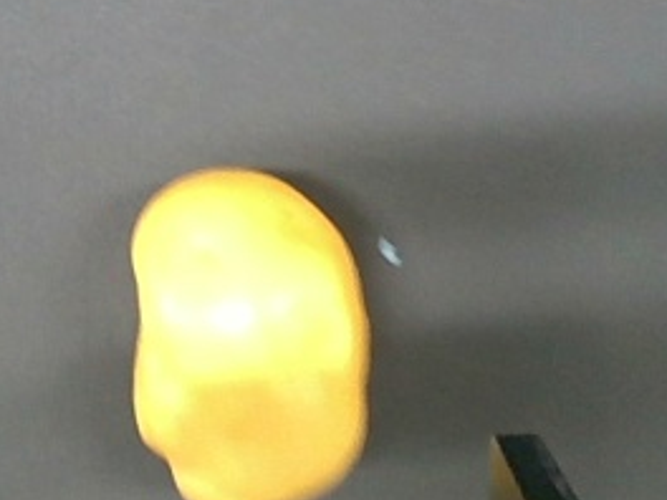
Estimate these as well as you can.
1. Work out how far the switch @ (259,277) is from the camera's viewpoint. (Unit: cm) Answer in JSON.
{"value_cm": null}
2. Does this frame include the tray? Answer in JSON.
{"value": false}
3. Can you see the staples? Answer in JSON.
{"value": false}
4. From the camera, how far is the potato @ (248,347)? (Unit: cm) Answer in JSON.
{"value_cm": 24.3}
